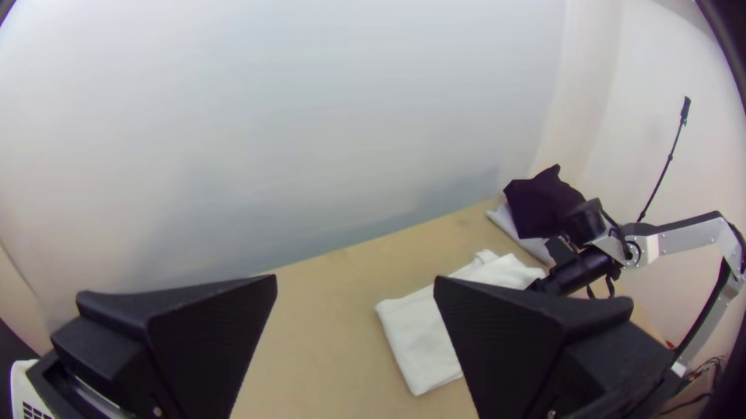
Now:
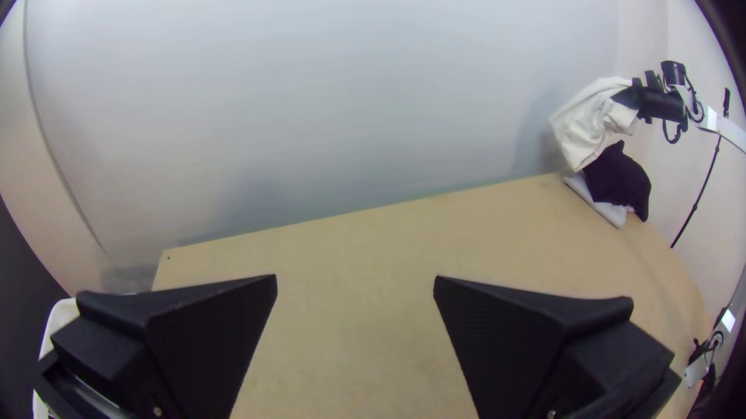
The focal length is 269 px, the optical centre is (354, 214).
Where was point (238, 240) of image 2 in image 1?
hidden
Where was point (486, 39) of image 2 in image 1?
[394, 67]
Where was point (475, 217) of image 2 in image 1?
[374, 276]
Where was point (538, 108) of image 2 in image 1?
[459, 134]
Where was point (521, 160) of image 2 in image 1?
[439, 189]
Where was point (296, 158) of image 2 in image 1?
[189, 219]
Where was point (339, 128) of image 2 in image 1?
[227, 186]
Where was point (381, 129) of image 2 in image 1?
[272, 182]
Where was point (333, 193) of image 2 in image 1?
[233, 248]
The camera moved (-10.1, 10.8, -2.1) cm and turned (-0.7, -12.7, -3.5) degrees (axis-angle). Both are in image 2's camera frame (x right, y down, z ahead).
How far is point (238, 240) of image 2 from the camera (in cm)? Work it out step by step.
Match in image 1: hidden, so can't triangulate
Estimated depth ≈ 47.9 cm
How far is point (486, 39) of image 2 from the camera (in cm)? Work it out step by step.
Match in image 1: (394, 67)
Lens distortion: too large to triangulate
Estimated depth ≈ 46.1 cm
